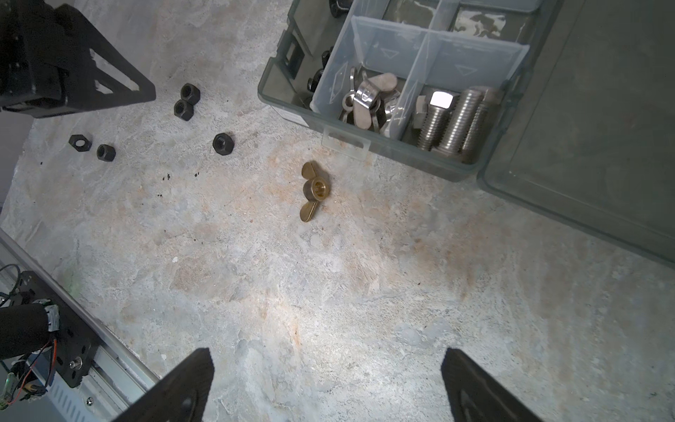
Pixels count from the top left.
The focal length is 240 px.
Input: To separate the brass wing nut seen at (314, 191) from the lid seen at (602, 127) by inserting the gripper between them, on which side of the lid seen at (602, 127) does it enter in the image, left or right?
(A) left
(B) right
Output: A
Input: Would a block dropped immediately to the image-left of the brass wing nut seen at (314, 191) crowd the space between the brass wing nut seen at (314, 191) and the lid seen at (602, 127)?
(A) yes
(B) no
Output: B
Input: If y coordinates were measured upward from the bottom edge of the photo, which of the lid seen at (602, 127) or the brass wing nut seen at (314, 191) would have the smaller y?
(A) the lid
(B) the brass wing nut
Output: B
